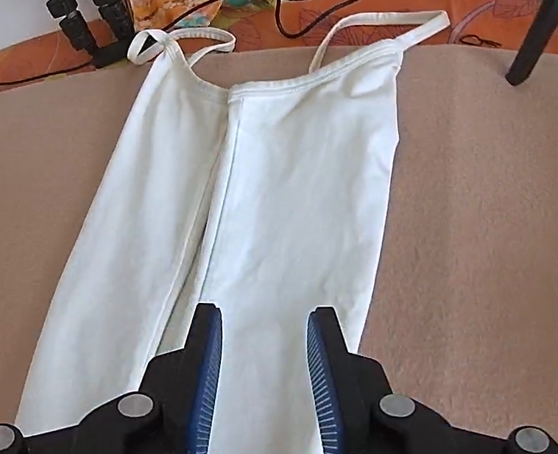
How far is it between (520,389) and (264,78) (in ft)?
0.87

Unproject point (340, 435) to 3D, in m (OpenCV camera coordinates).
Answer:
(0.011, 0.037, 0.075)

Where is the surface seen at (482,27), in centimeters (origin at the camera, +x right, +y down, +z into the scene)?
(16.1, -15.3, 30.5)

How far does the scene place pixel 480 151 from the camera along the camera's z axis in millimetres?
255

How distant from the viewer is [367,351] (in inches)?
8.57

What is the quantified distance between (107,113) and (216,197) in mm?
156

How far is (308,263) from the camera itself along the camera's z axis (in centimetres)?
24.3

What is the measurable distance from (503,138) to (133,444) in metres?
0.27

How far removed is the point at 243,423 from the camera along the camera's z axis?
212 mm

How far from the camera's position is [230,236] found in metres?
0.26

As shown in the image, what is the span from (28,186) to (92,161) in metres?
0.07

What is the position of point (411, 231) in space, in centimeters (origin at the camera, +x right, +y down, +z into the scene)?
(7.3, 0.3, 24.2)

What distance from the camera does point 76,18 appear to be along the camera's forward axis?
1.230 ft

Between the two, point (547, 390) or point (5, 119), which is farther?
point (5, 119)

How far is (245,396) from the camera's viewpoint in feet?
0.72

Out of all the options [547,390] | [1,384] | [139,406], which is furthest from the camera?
[1,384]

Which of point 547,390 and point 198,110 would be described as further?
point 198,110

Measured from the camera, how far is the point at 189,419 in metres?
0.08

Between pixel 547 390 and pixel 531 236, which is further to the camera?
pixel 531 236

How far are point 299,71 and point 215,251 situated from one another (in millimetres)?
150

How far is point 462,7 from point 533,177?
0.17m

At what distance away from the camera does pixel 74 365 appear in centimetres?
24.7

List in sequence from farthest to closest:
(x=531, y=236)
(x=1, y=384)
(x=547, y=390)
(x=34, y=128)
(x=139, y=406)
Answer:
(x=34, y=128) > (x=1, y=384) > (x=531, y=236) > (x=547, y=390) > (x=139, y=406)
